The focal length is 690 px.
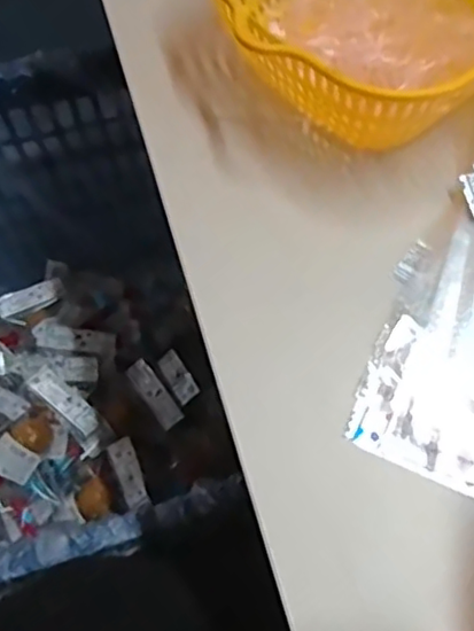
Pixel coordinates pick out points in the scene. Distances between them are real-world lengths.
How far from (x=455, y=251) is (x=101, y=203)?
2.800 feet

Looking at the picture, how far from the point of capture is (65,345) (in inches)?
37.19

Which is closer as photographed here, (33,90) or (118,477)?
(118,477)

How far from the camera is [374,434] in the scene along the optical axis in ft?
1.138

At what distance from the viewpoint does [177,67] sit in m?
0.457

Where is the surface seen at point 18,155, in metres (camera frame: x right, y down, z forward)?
(-0.309, -0.229, 1.032)

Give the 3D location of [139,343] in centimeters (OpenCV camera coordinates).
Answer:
(-14.1, 4.2, 103.3)

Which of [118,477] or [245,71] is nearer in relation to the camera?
[245,71]

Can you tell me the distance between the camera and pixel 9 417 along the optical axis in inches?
33.31

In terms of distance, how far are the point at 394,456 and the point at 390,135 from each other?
0.184 metres

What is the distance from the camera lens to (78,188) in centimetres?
112.0

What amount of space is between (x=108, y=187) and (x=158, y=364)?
0.322 metres

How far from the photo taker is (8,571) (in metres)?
0.627

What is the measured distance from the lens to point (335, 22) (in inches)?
18.17

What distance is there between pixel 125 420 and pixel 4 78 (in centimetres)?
45.7

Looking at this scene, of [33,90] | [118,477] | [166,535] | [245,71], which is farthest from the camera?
[33,90]

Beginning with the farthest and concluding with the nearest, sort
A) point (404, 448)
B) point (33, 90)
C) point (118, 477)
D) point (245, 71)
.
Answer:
point (33, 90) > point (118, 477) > point (245, 71) > point (404, 448)

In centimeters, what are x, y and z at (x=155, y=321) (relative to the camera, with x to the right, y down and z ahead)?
(-12.2, 1.0, 107.2)

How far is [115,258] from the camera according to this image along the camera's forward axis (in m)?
1.242

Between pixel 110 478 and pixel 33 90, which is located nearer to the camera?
pixel 110 478

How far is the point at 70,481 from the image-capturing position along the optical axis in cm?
85.5

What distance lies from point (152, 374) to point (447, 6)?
60.6cm

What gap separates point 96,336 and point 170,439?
0.573 feet
